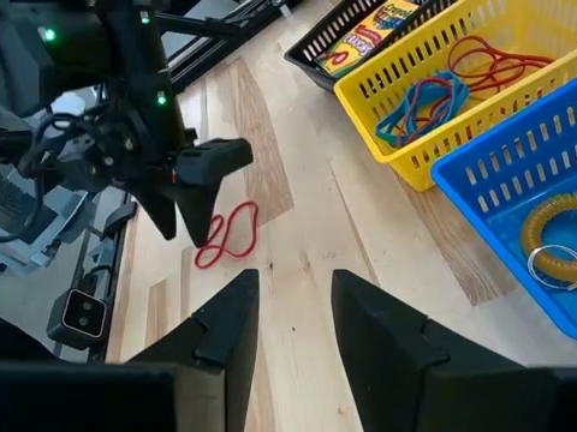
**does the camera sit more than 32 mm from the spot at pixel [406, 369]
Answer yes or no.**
Yes.

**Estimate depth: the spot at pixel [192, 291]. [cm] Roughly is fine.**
36 cm.

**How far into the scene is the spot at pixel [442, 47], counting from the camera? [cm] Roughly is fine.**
32 cm.

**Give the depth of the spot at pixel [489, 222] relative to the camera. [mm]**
249 mm.

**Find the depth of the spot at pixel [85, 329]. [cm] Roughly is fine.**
37 cm.

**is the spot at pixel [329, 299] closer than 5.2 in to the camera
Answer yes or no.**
No.

